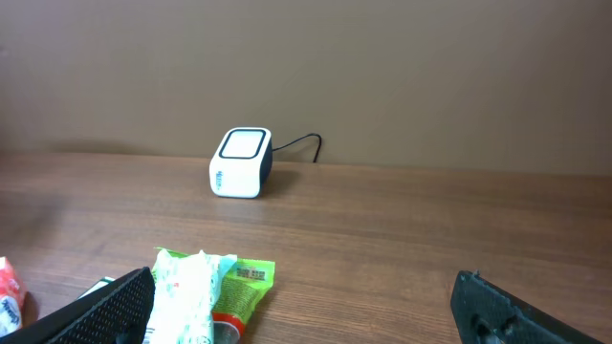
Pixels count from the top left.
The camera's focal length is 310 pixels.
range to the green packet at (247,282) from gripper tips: 10 inches
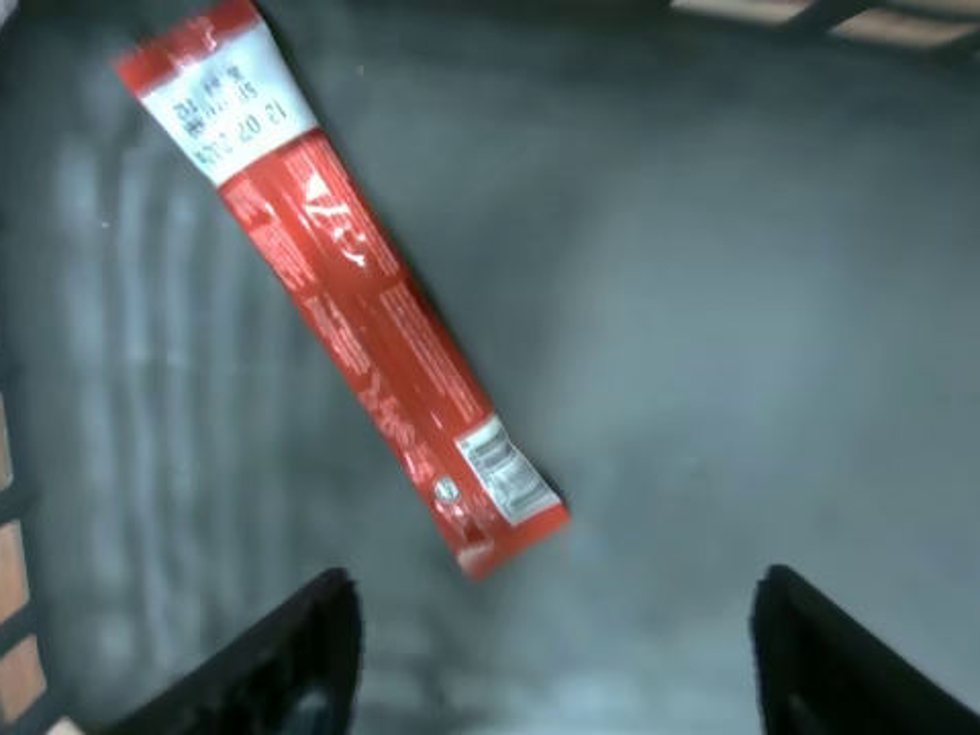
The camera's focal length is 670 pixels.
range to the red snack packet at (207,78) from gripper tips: 6 inches
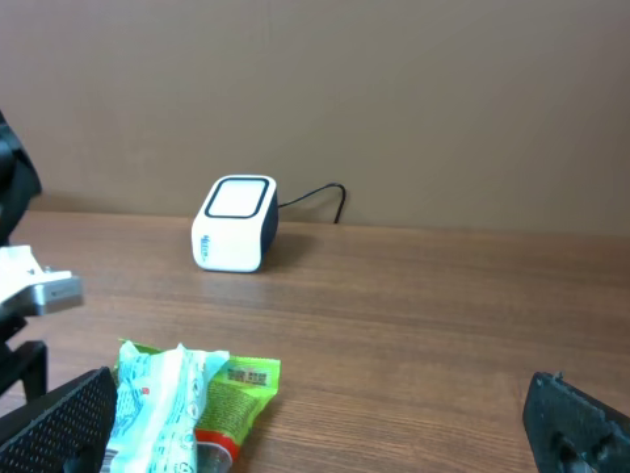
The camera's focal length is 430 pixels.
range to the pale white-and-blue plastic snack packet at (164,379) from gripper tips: 9 inches
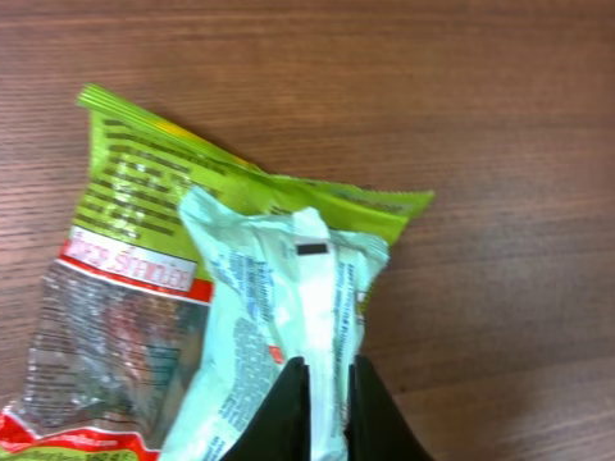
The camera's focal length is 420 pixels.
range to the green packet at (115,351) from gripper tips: 4 inches
